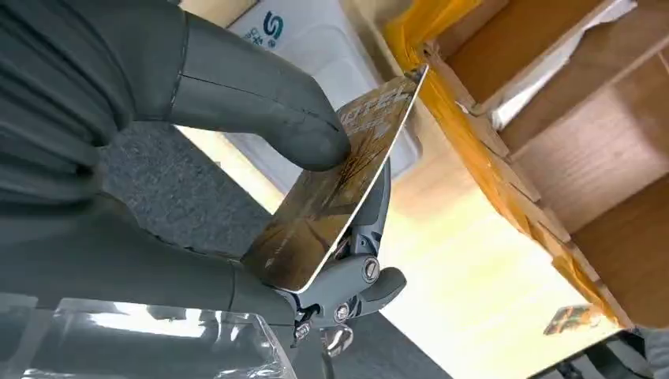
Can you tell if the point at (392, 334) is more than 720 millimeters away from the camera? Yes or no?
yes
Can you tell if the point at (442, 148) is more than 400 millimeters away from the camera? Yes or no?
no
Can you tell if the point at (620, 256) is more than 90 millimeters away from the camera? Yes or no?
yes
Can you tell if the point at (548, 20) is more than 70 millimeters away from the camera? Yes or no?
yes
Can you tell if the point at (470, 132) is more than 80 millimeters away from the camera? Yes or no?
yes
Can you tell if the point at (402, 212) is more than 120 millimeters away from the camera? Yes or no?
yes
